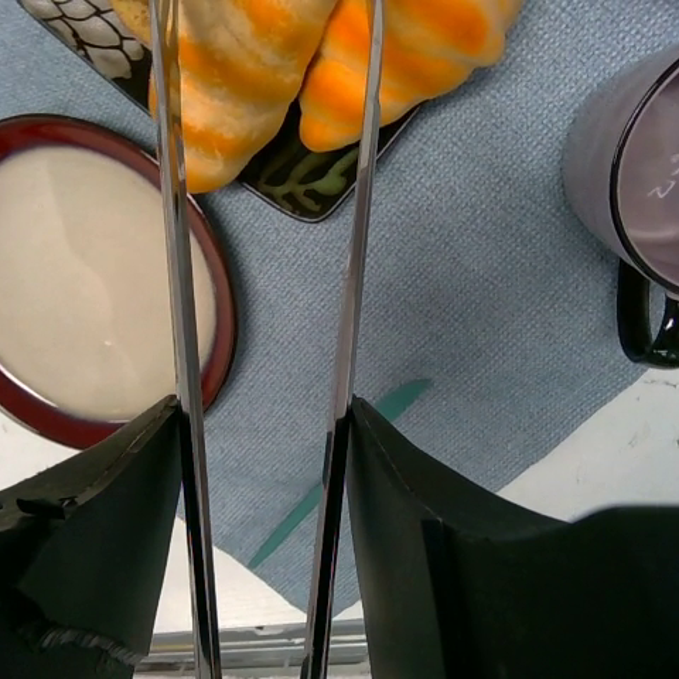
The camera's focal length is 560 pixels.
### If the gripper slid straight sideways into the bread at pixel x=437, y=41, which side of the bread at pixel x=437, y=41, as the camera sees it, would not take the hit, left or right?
right

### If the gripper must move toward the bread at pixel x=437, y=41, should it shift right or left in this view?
right

